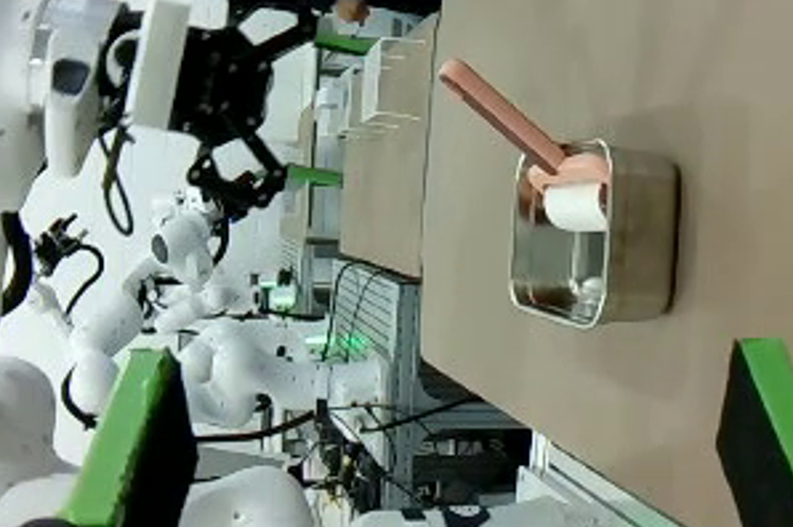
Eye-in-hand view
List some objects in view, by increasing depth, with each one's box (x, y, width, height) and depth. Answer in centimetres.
white cylinder: [543, 184, 64, 48], 69.1 cm
metal container: [508, 138, 171, 192], 75.9 cm

